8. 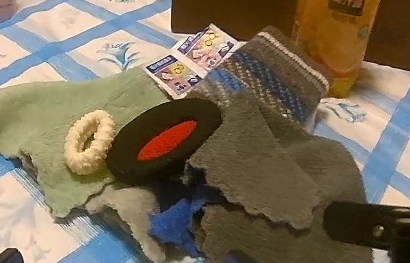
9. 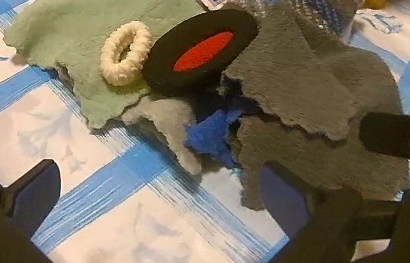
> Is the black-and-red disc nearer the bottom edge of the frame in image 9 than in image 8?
no
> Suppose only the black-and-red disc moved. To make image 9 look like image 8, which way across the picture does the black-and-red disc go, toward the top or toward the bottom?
toward the bottom
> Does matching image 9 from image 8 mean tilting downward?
yes
